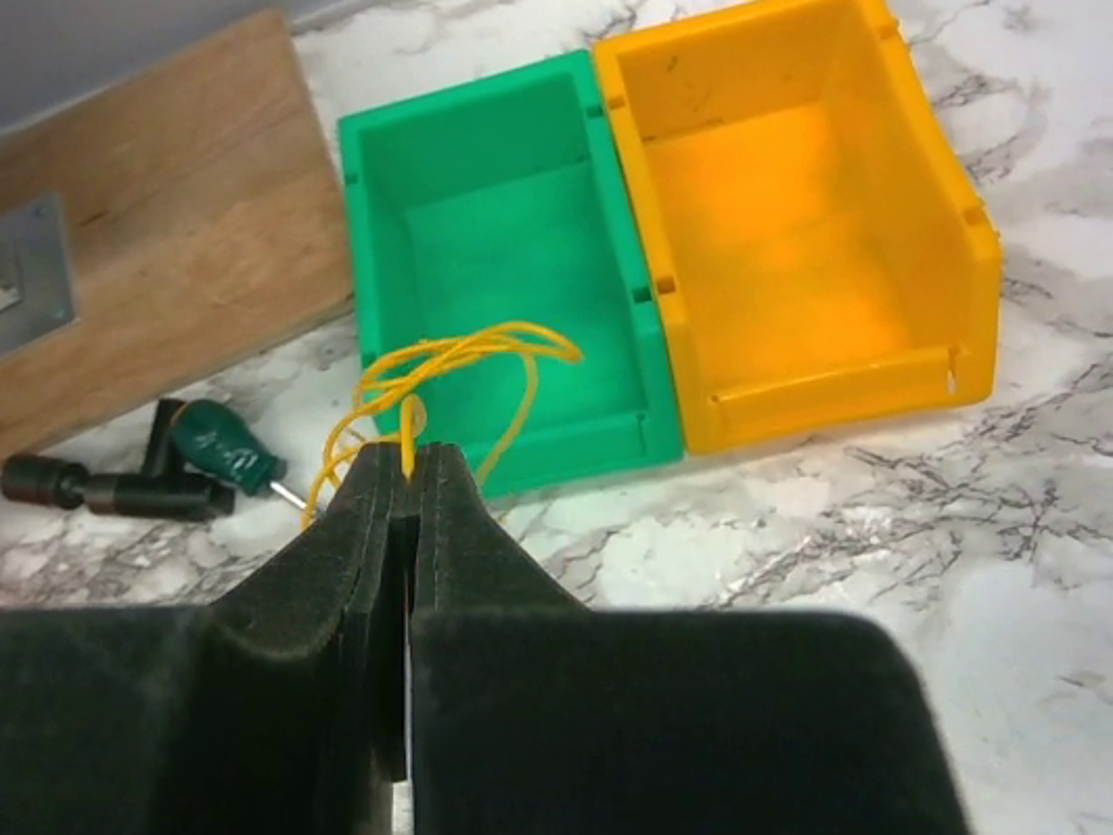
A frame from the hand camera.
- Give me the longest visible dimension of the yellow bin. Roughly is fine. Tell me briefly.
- The true length of the yellow bin, not its pixel size, is 0.18 m.
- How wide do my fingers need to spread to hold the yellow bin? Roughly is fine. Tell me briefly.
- The yellow bin has a width of 0.12 m.
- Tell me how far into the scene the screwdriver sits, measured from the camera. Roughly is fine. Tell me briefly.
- The z-distance from the camera to the screwdriver is 0.40 m.
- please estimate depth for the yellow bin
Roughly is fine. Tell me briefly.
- The distance from the camera to the yellow bin is 0.38 m.
